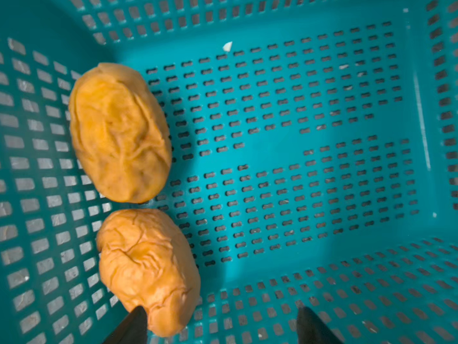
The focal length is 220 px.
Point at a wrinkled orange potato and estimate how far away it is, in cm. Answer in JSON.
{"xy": [119, 127], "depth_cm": 13.8}
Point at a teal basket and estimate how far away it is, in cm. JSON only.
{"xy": [354, 195], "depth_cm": 20.0}
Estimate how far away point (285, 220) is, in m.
0.199
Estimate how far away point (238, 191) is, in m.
0.194
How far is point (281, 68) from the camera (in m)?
0.191
